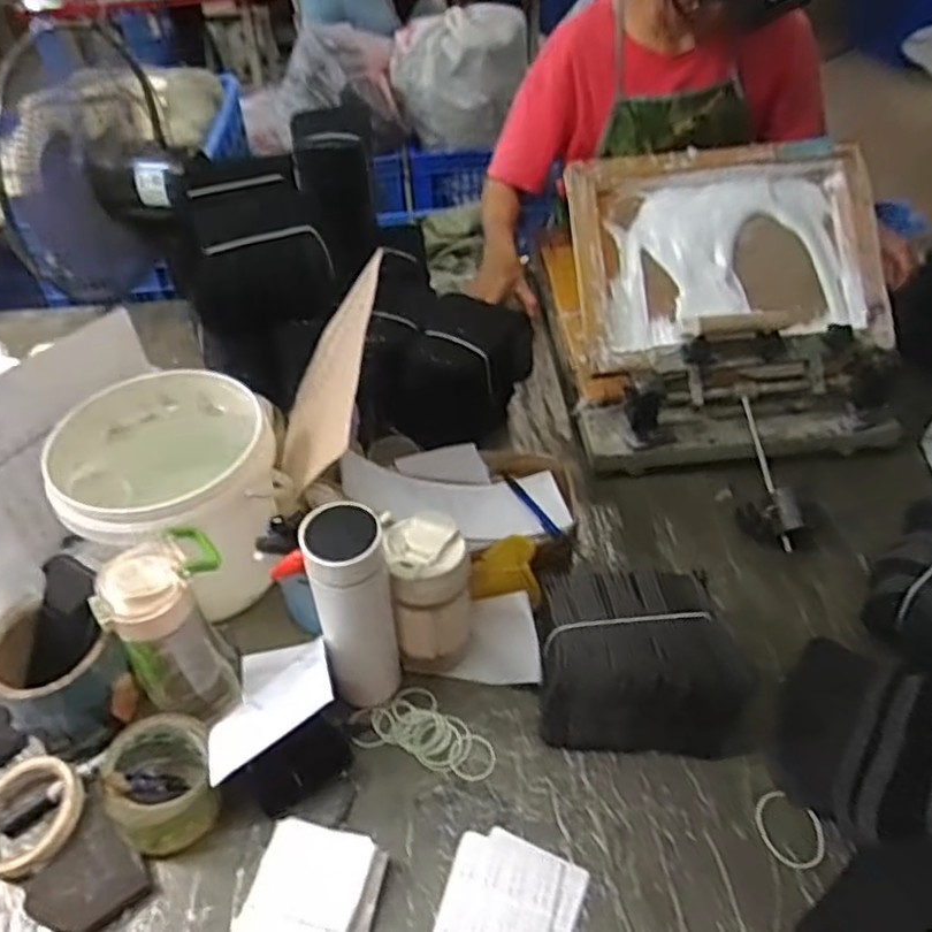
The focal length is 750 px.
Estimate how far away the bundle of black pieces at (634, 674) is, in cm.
68.7
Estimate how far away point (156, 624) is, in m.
0.631
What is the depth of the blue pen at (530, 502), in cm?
81.1
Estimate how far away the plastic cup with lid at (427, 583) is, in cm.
71.5
